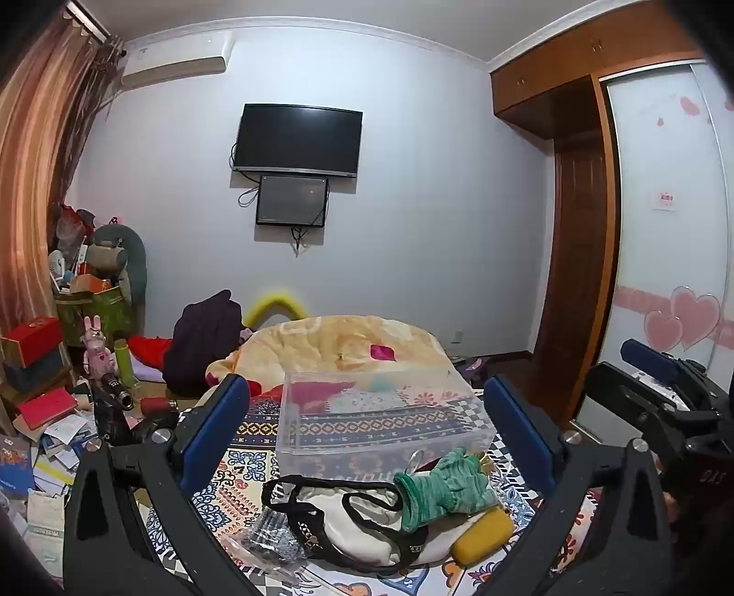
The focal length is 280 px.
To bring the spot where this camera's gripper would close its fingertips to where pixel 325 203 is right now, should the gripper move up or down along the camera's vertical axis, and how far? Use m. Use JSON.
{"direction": "up", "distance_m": 0.561}

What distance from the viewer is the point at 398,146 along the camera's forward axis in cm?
164.1

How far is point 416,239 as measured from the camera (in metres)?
1.801

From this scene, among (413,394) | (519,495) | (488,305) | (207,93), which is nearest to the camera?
(519,495)

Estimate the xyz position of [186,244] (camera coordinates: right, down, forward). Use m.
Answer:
(-1.092, -0.314, 1.434)

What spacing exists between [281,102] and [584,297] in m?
2.552

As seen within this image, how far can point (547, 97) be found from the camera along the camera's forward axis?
1249mm

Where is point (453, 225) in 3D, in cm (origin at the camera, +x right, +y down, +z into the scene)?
(59.0, -48.9, 184.9)

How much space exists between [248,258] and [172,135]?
39.41 inches

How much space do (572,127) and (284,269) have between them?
2.464 metres

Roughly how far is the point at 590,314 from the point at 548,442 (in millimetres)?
2282

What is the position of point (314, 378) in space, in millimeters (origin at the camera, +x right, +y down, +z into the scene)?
(-79, 123, 400)

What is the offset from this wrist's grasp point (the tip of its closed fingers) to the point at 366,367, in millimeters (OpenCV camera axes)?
(-2, 173, 669)

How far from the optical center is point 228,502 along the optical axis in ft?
0.713

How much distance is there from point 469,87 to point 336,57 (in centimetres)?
105.2

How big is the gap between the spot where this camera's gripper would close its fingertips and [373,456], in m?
0.178

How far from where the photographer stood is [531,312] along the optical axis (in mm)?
2240

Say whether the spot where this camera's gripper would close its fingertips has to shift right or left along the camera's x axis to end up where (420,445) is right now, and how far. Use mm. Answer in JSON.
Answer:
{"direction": "right", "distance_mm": 55}

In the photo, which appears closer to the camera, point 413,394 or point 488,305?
point 413,394

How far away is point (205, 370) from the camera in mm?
742

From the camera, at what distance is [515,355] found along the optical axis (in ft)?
7.456

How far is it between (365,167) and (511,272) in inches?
55.11

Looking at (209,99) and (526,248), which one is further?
(526,248)

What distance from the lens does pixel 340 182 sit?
5.269 feet

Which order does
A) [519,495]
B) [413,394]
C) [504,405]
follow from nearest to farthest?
1. [504,405]
2. [519,495]
3. [413,394]

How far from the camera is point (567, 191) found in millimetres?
1835

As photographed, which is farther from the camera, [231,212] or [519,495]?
[231,212]
